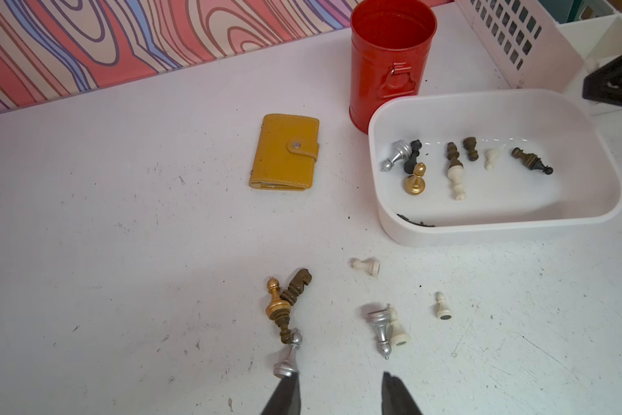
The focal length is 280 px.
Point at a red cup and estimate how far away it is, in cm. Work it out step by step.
Pixel: (393, 23)
Endpoints: (351, 63), (424, 64)
Span in the image = √((424 − 351)² + (64 − 63)²) = 73 px
Real span ≈ 8.1 cm
Distance = focal length × real span ÷ span in the image = 280 × 8.1 ÷ 73 = 31.1 cm
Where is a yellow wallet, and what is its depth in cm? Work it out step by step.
Pixel: (288, 149)
Endpoints: (257, 147), (316, 159)
Span in the image = √((316 − 257)² + (159 − 147)²) = 60 px
Real span ≈ 7.9 cm
Distance = focal length × real span ÷ span in the image = 280 × 7.9 ÷ 60 = 36.9 cm
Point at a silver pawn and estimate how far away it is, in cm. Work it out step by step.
Pixel: (379, 319)
Endpoints: (376, 310), (391, 350)
Span in the image = √((391 − 376)² + (350 − 310)²) = 43 px
Real span ≈ 4.0 cm
Distance = focal length × real span ÷ span in the image = 280 × 4.0 ÷ 43 = 26.0 cm
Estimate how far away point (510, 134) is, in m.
0.372
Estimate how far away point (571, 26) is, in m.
0.337
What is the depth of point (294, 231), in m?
0.330
